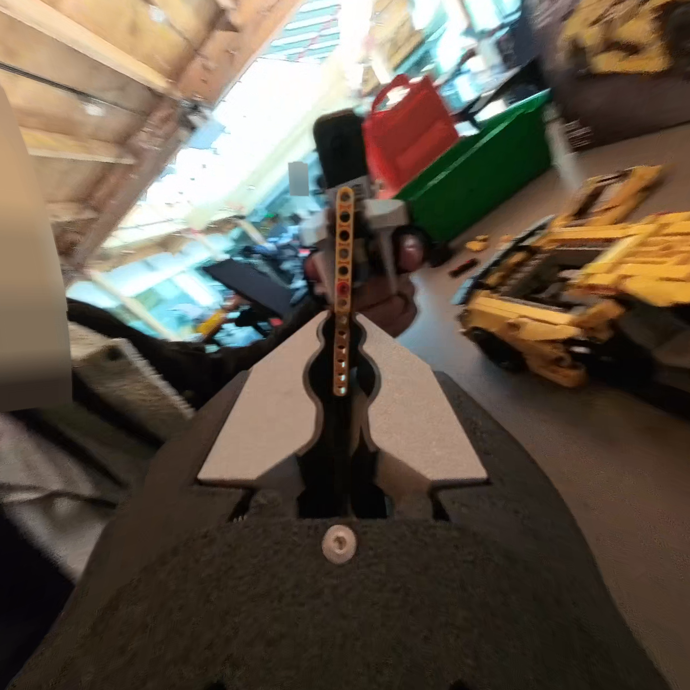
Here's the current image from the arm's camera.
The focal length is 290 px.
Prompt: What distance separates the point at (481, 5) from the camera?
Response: 363.7 cm

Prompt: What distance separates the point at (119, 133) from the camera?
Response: 400.9 cm

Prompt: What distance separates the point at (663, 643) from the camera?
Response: 10.6 cm

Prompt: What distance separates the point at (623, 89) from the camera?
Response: 34.6 cm

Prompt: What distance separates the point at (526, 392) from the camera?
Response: 21.4 cm

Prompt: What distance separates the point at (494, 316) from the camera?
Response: 21.5 cm

